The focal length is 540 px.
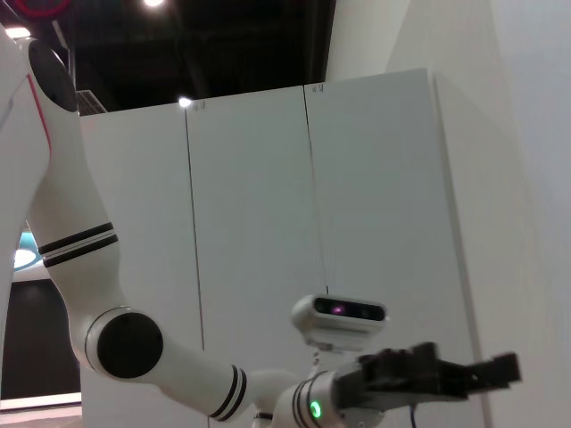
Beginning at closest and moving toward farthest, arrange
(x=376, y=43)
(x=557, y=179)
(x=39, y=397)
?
(x=557, y=179) < (x=376, y=43) < (x=39, y=397)

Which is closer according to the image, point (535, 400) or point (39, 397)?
point (535, 400)

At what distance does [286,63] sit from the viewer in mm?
5008

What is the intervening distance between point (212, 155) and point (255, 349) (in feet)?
1.807

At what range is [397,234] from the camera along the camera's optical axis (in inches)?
57.12

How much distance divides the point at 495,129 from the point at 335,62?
7.054ft

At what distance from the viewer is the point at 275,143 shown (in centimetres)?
152.7

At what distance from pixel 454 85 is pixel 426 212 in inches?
13.20

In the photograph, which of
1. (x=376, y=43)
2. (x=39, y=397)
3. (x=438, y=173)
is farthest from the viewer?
(x=39, y=397)

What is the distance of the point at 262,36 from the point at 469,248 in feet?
12.399

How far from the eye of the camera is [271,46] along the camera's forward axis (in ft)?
16.326

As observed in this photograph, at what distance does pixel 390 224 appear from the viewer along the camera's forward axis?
1.458m

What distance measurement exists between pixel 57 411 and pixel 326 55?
2.874 m

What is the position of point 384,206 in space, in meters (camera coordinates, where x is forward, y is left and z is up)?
(1.468, -0.254, 0.026)

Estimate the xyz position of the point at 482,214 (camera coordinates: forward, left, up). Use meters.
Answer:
(1.275, -0.448, 0.004)

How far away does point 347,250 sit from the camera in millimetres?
1457

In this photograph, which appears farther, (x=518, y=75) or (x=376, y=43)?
(x=376, y=43)

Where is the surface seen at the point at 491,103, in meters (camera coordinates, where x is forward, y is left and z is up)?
(1.163, -0.427, 0.240)

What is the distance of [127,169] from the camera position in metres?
1.549

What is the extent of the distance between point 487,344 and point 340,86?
31.17 inches

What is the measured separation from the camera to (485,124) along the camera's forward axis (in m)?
1.201

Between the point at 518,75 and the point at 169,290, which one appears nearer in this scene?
the point at 518,75

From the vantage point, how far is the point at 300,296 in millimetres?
1449
